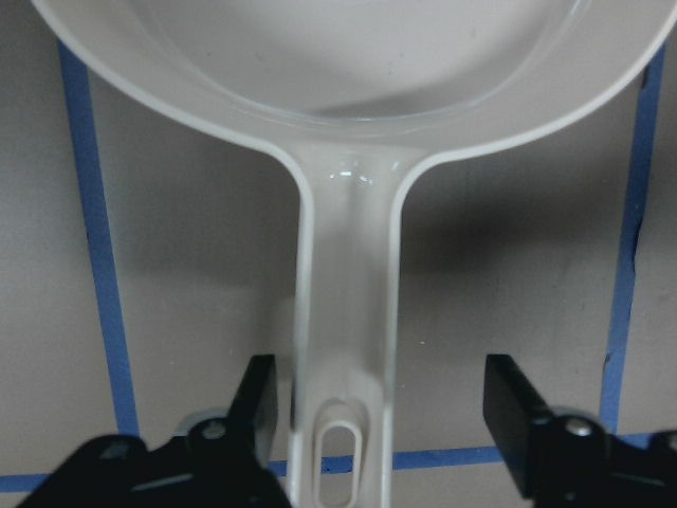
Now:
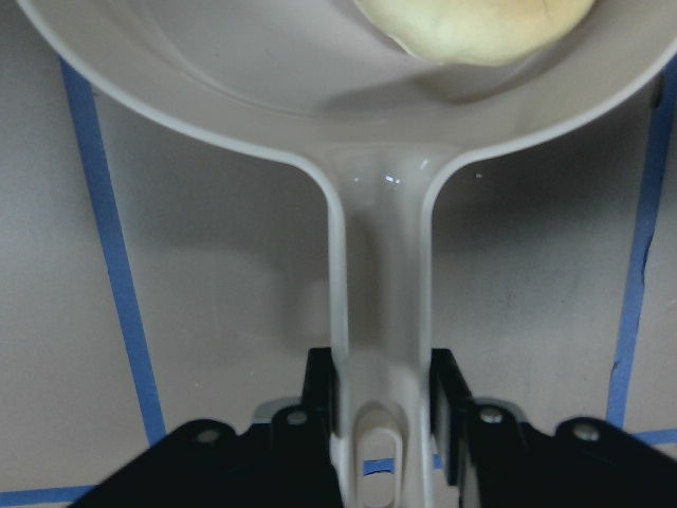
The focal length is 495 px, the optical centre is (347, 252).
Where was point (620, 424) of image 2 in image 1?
[614, 424]
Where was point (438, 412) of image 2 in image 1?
on the gripper
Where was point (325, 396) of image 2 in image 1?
on the gripper
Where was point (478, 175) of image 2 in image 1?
hidden
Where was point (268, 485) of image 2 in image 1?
on the gripper
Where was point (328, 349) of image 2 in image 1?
moved
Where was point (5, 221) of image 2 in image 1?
out of view
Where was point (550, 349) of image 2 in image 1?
[540, 339]
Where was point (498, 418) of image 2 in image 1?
on the gripper
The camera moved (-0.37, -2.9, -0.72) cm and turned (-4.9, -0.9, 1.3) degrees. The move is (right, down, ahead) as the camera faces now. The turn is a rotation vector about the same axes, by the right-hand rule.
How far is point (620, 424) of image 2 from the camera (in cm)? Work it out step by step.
In image 1: (614, 424)
Lens distortion: small
With the camera's turn undone = (614, 424) rotated by (4.9, 0.9, -1.3) degrees = (621, 373)
Shift in y = 373 - 424 = -51 px
Pixels from centre = 373 - 252 = 121 px
Depth = (focal length * move down - pixels from centre * move ahead) / shift = (495 * (-2.9) - 121 * (-0.72)) / (-51) = (-1435.5 - (-87.12)) / (-51) = -1348.38 / (-51) = 26.4 cm
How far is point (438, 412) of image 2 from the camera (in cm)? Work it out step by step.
In image 1: it moves with the camera, so can't triangulate
Depth: about 13.8 cm
